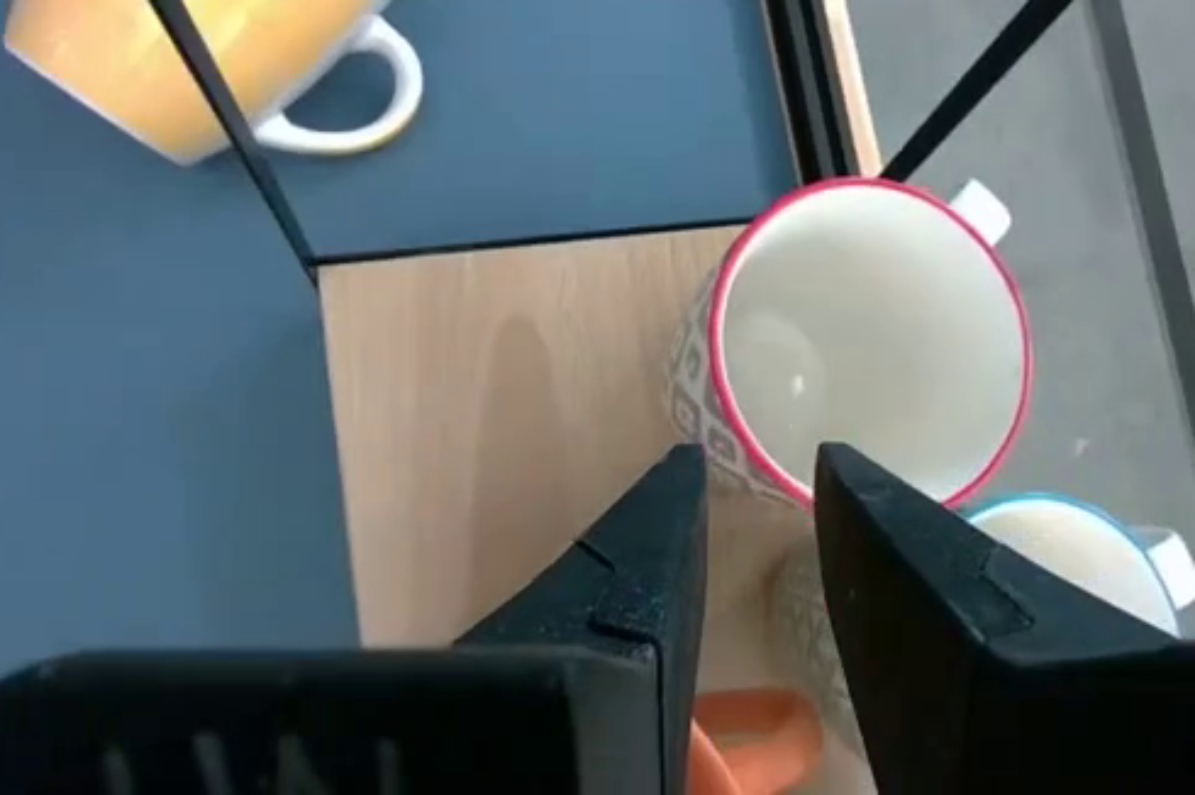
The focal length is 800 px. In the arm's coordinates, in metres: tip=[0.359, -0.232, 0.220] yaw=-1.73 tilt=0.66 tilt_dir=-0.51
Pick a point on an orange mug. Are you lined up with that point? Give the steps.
Orange mug: pixel (764, 723)
Going straight down, the gripper lands at: (591, 537)
Gap right in the picture ~ 0.030 m
Gap up in the picture ~ -0.048 m
Picture right, in the arm's axes = (cos(yaw), sin(yaw)) = (cos(-1.73), sin(-1.73)) = (-0.159, -0.987)
Picture up, in the arm's axes = (-sin(yaw), cos(yaw)) = (0.987, -0.159)
Move = gap right * picture right + gap up * picture up = 0.030 * (-0.159, -0.987) + (-0.048) * (0.987, -0.159) = (-0.052, -0.022) m
New position = tip + move = (0.359, -0.232) + (-0.052, -0.022) = (0.307, -0.254) m
Length of the move = sqrt((-0.052)**2 + (-0.022)**2) = 0.056 m
Lined up (within 0.02 m)? 0.056 >= 0.02, so no
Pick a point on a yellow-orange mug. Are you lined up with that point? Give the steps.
Yellow-orange mug: pixel (281, 28)
Going straight down, the gripper lands at: (591, 537)
Gap right in the picture ~ -0.114 m
Gap up in the picture ~ 0.156 m
Picture right, in the arm's axes = (cos(yaw), sin(yaw)) = (cos(-1.73), sin(-1.73)) = (-0.159, -0.987)
Picture up, in the arm's axes = (-sin(yaw), cos(yaw)) = (0.987, -0.159)
Move = gap right * picture right + gap up * picture up = -0.114 * (-0.159, -0.987) + 0.156 * (0.987, -0.159) = (0.172, 0.088) m
New position = tip + move = (0.359, -0.232) + (0.172, 0.088) = (0.531, -0.144) m
Length of the move = sqrt(0.172**2 + 0.088**2) = 0.193 m
Lined up (within 0.02 m)? 0.193 >= 0.02, so no
